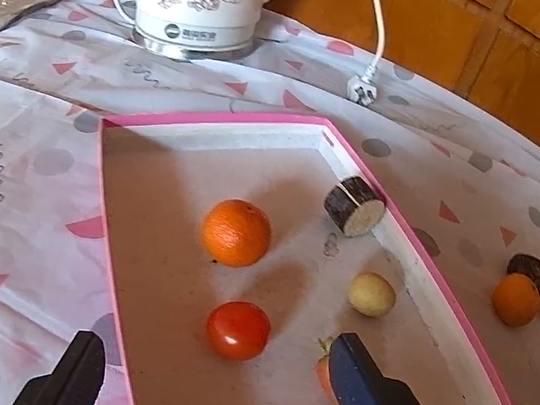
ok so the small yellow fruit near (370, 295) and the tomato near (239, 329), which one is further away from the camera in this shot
the small yellow fruit
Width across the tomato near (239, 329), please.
3.0 cm
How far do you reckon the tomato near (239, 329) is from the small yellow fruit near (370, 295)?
8.3 cm
